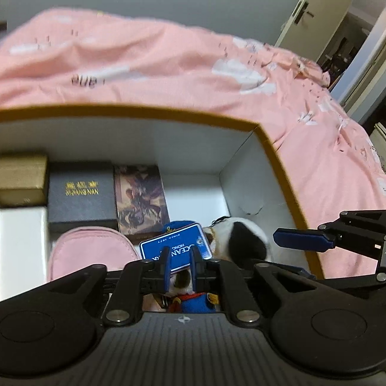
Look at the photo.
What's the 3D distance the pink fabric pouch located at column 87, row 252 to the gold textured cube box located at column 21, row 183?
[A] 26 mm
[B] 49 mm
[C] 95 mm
C
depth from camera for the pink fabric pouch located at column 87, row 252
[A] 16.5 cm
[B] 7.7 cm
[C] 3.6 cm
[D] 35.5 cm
A
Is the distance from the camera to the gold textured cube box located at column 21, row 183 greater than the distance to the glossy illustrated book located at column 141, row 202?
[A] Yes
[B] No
B
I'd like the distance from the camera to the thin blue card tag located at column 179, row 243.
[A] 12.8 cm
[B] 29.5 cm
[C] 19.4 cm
C
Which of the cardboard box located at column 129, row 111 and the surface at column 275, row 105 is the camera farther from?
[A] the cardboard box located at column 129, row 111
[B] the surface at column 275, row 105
B
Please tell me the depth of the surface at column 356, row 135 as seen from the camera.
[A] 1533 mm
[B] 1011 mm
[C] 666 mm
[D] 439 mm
C
